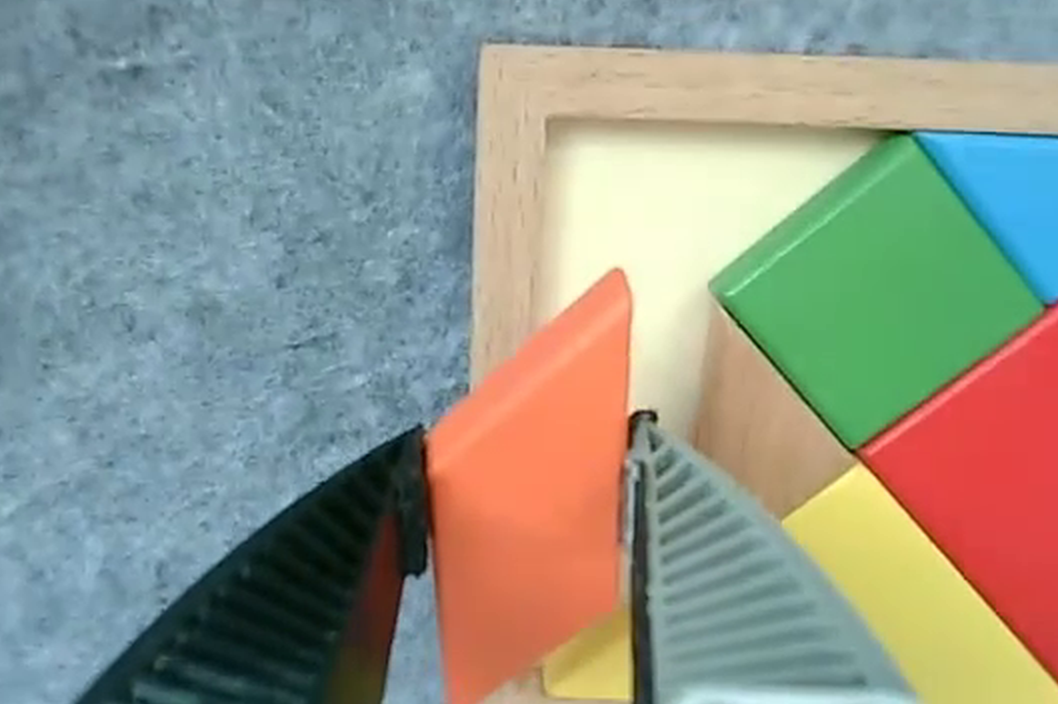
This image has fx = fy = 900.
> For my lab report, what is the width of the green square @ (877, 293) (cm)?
3.5 cm
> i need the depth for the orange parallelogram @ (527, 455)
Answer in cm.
12.6 cm
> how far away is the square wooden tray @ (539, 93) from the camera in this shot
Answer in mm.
131 mm
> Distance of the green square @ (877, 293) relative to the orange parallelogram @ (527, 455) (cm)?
5.9 cm
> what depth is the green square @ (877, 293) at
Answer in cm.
13.6 cm
